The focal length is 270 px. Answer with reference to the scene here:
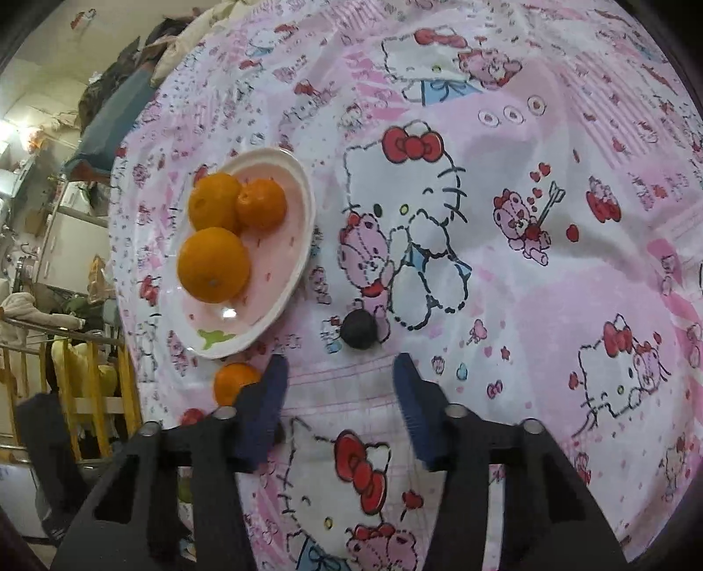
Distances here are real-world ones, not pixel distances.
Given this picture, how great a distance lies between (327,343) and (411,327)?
5.7 cm

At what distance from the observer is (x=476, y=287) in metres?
0.138

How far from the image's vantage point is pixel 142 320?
0.888ft

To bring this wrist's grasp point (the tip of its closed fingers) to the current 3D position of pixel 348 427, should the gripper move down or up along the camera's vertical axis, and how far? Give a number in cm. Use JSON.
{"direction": "down", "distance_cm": 4.8}

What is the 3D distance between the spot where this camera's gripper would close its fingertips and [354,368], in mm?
36

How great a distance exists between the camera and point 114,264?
359mm

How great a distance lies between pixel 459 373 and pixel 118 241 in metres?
0.532

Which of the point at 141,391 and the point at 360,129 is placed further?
the point at 141,391

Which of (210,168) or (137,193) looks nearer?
(210,168)

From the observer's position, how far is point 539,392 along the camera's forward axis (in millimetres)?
104

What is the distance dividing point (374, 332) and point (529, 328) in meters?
0.089

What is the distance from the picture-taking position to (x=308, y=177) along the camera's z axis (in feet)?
0.613

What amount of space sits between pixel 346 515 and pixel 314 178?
0.813ft

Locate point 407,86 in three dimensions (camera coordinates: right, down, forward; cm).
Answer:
(5.5, -17.0, 17.2)

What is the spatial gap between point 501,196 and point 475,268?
5.0 cm

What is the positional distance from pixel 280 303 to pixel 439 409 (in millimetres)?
122

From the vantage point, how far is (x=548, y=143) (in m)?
0.115

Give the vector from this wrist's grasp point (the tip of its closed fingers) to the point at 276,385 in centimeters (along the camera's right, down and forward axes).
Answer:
(-2.6, 0.0, -3.0)

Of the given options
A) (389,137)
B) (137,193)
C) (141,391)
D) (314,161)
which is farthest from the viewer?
(137,193)

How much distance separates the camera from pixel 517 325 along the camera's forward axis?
12.1 cm

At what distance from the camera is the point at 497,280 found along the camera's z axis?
0.133 m

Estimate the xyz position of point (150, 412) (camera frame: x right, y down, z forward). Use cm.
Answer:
(-23.3, 14.6, 24.8)

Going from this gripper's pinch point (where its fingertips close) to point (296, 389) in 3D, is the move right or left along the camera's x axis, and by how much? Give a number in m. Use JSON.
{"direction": "left", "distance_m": 0.032}

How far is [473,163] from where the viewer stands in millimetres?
136

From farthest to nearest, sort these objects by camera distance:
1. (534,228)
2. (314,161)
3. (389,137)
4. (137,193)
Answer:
(137,193) > (314,161) > (389,137) > (534,228)

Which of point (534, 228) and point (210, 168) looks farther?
point (210, 168)

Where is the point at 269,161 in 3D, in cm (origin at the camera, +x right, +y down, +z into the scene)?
(-6.4, -11.8, 22.0)
